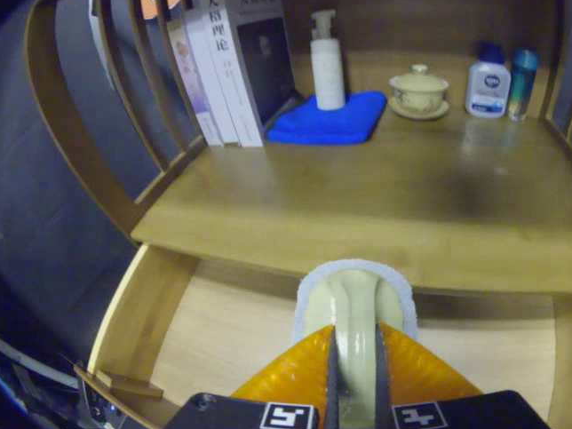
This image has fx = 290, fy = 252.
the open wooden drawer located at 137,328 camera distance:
28.7 cm.
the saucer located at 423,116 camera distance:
34.0 cm.
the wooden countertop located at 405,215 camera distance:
23.5 cm.
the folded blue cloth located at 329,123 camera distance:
35.8 cm.
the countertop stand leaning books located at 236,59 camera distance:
29.0 cm.
